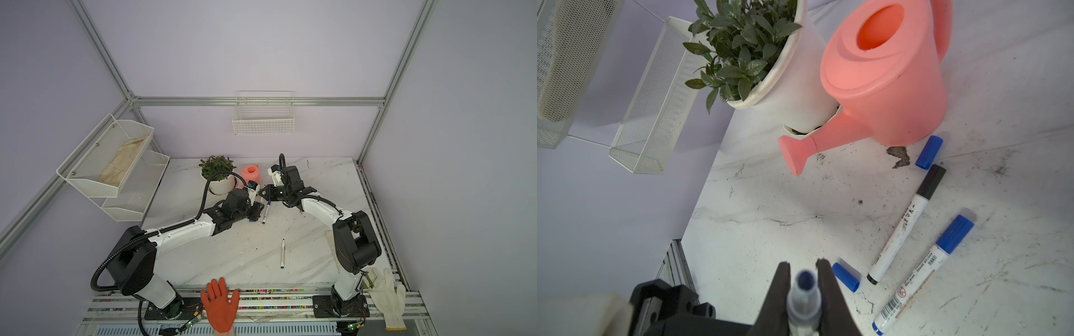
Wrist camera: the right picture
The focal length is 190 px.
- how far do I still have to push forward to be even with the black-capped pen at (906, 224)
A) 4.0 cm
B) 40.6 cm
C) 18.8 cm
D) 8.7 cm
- D
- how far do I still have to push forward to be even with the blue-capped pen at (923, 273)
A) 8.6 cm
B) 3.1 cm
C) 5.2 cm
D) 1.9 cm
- C
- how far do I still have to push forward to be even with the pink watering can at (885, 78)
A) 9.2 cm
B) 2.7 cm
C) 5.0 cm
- A
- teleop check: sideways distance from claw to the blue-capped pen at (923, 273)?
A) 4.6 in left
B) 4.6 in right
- B
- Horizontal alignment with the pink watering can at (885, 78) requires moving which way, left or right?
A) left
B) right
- B
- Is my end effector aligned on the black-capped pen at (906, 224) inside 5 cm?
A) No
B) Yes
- A
